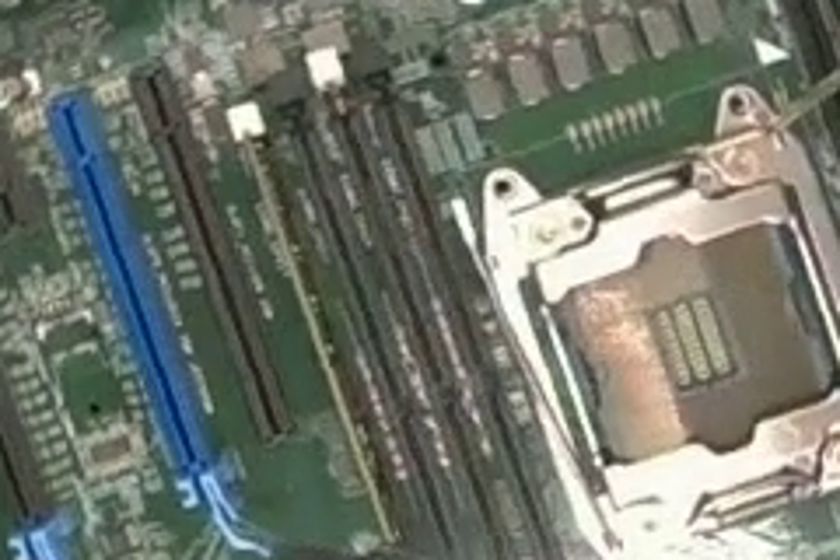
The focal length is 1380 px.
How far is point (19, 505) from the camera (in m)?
0.32
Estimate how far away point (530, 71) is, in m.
0.31
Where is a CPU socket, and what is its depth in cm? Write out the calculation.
Pixel: (680, 302)
Opposite edges: (635, 172), (755, 512)
Span in the image = sqrt((755 - 635)**2 + (512 - 172)**2) = 361 px
True span ~ 8.1 cm
Distance from the camera = focal length * true span / span in the image = 1380 * 8.1 / 361 = 31.0 cm
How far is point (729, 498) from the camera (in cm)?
31.0
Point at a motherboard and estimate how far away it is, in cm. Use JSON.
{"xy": [509, 169], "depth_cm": 31.4}
